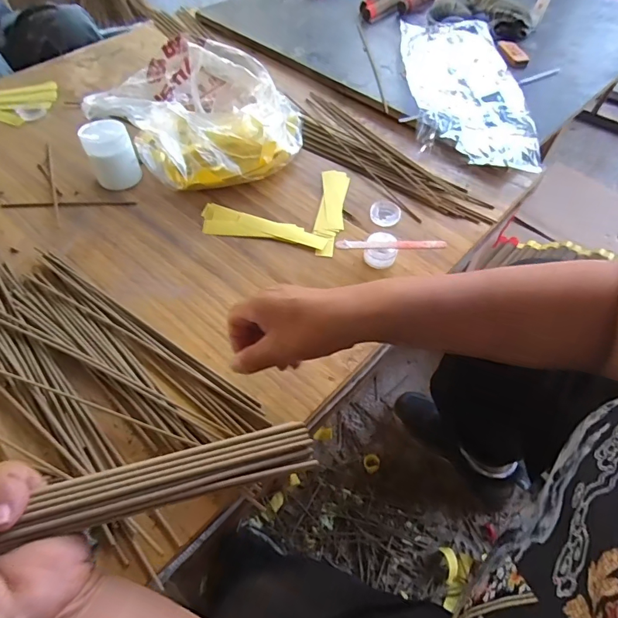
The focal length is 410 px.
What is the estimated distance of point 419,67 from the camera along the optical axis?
0.639 meters

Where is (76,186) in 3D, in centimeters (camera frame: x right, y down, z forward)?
(-30.2, -15.9, 53.7)

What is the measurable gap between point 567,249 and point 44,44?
45.37 inches

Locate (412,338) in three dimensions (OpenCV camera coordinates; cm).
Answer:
(7.6, 2.2, 30.5)

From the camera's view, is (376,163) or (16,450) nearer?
(16,450)

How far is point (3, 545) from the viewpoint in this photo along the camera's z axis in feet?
0.596

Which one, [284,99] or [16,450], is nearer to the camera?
[16,450]

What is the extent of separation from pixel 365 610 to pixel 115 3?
87.23 inches

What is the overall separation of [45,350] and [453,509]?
678 millimetres

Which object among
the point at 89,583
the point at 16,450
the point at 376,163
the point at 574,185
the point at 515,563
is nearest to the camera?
the point at 89,583

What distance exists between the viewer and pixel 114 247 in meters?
0.479

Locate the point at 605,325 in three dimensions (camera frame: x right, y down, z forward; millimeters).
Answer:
(197, 11, 275)

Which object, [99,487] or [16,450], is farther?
[16,450]

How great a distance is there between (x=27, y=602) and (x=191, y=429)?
186 millimetres

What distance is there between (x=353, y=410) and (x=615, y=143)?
1.217m

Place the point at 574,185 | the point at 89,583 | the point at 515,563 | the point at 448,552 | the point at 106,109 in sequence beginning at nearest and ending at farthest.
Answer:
the point at 89,583 → the point at 515,563 → the point at 106,109 → the point at 448,552 → the point at 574,185

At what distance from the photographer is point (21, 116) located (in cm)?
62.8

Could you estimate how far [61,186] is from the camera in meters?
0.536

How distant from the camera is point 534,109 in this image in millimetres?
606

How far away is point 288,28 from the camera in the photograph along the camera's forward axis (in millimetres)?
796

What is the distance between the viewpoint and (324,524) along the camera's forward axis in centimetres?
70.0

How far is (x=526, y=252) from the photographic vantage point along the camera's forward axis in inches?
38.24

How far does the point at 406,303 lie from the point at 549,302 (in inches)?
3.75
